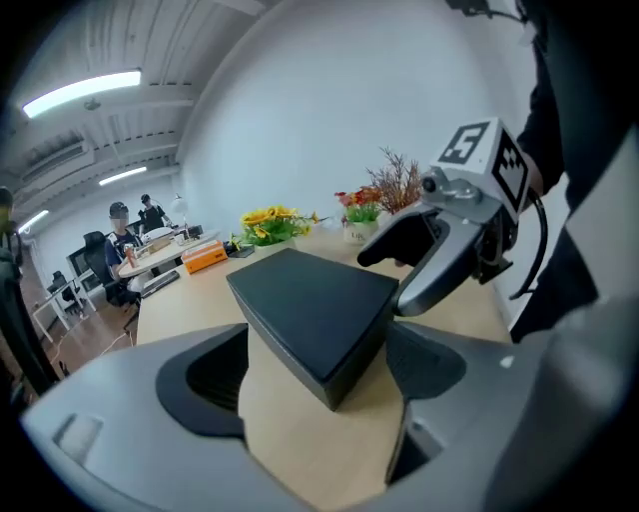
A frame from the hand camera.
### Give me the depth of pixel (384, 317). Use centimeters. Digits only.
13.2

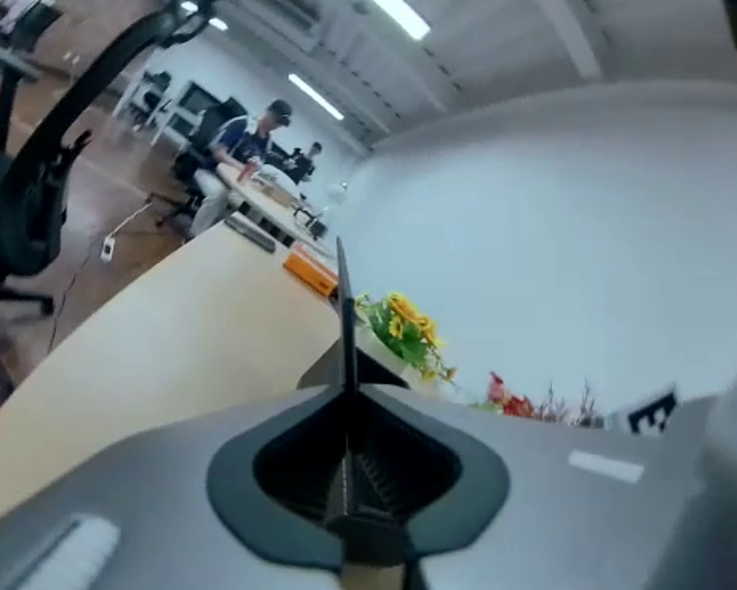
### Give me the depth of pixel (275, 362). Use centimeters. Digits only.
31.1

